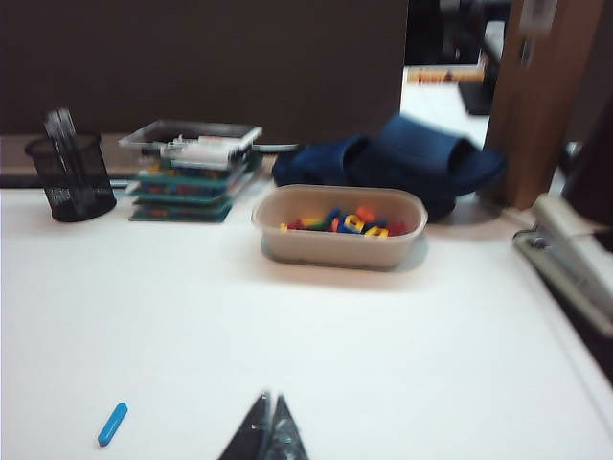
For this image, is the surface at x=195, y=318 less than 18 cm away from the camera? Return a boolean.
false

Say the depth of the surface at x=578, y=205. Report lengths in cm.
It's roughly 55.6 cm from the lens.

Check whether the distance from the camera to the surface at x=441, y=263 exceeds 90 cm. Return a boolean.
false

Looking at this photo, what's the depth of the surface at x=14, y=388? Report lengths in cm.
It's 34.7 cm away.

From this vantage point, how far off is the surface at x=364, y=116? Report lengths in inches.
The surface at x=364, y=116 sits about 28.2 in away.

